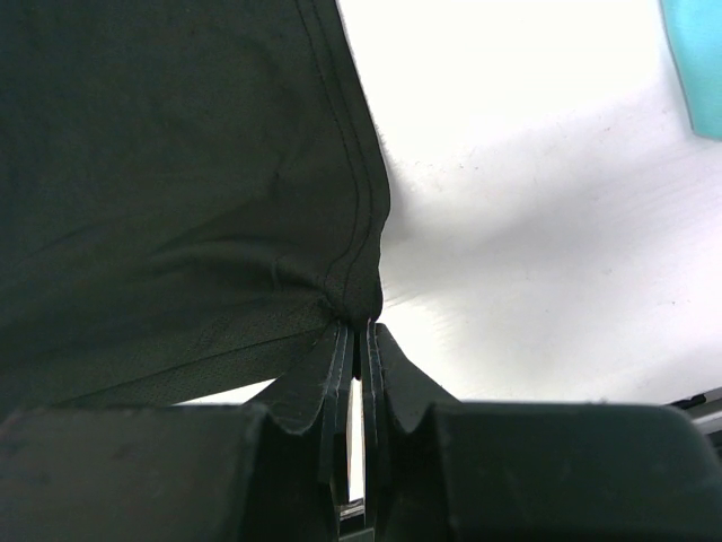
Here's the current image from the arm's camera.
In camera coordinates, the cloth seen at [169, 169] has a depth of 0.207 m.
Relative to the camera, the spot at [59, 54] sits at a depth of 0.198 m.
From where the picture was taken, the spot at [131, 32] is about 0.193 m away.
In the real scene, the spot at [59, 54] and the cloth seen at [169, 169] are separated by 0.069 m, point to point.
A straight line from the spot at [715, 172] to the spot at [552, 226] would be 0.067 m long.
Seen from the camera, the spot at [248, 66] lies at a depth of 0.193 m.
